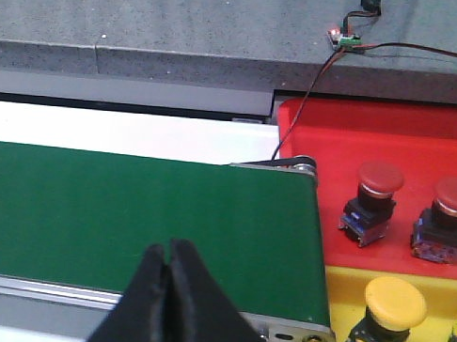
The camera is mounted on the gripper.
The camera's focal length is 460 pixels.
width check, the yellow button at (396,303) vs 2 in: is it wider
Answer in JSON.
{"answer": false}

